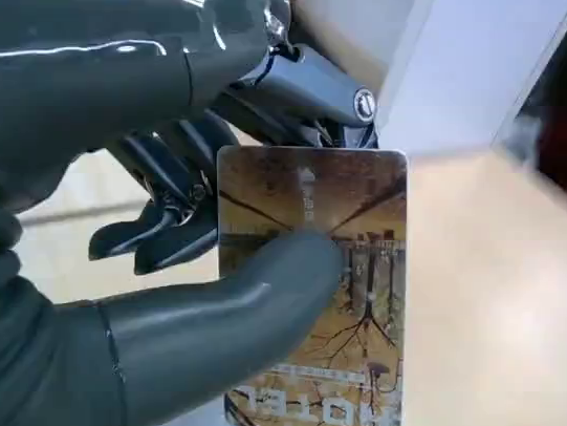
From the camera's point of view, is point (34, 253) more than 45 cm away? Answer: No.
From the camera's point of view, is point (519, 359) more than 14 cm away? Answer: Yes.
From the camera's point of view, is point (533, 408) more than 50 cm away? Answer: No.
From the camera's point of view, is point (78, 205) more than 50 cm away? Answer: No.
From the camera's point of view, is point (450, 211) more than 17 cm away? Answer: Yes.
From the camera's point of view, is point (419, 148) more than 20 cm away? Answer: Yes.
